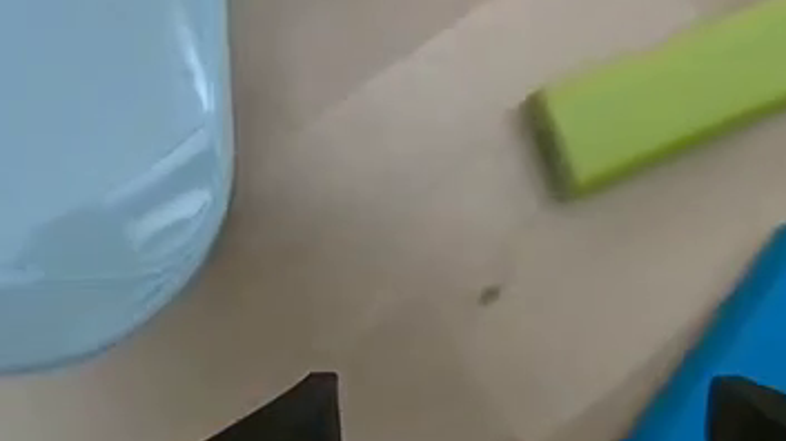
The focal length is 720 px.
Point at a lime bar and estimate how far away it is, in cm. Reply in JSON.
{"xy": [689, 87], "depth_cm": 16.3}
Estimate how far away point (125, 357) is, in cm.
15.8
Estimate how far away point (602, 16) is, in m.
0.175
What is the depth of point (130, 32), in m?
0.154
